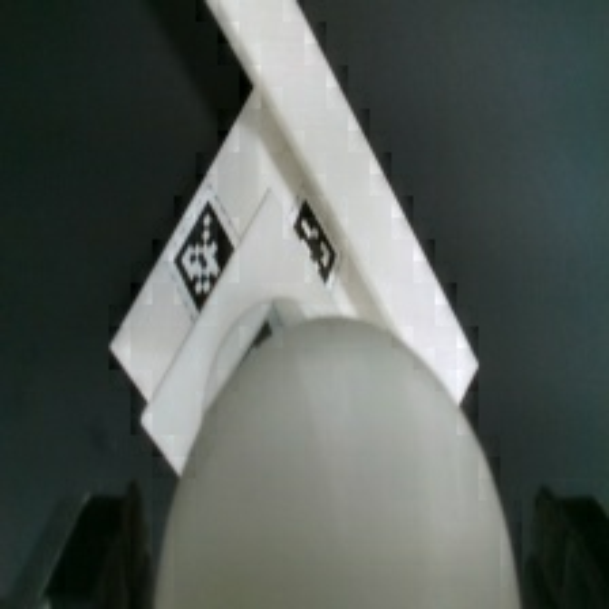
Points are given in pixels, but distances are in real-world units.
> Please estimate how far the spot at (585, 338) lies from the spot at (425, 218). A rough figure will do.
approx. 10 cm
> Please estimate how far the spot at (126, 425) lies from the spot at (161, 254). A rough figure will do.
approx. 5 cm
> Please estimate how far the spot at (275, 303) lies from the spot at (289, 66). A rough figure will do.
approx. 6 cm
